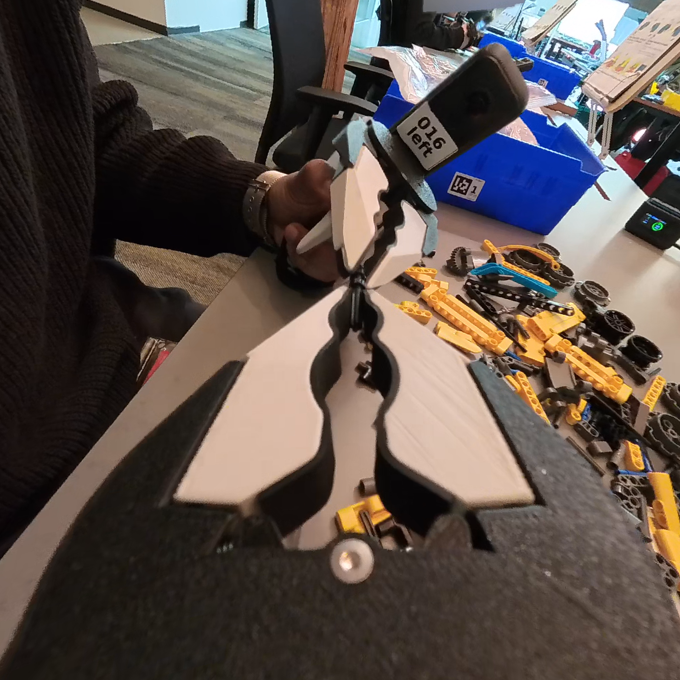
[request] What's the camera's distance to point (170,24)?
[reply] roughly 131.6 in
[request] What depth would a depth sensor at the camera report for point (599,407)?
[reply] roughly 11.1 in
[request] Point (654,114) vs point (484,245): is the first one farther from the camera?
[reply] yes
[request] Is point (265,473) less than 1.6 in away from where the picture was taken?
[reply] no
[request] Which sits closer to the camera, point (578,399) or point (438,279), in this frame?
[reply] point (578,399)
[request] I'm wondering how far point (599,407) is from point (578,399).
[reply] roughly 0.8 in
